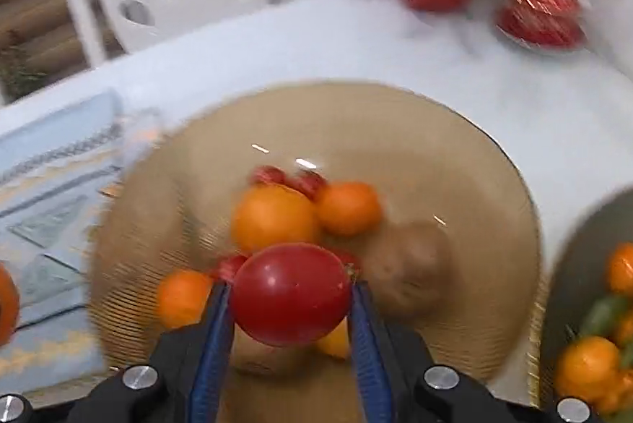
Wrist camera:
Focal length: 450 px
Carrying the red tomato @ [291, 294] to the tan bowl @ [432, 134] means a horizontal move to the right in the frame.
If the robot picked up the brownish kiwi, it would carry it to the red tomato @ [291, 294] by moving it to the left in the frame.
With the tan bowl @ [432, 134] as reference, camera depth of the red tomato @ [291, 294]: closer.
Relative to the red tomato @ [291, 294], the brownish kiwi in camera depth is farther.
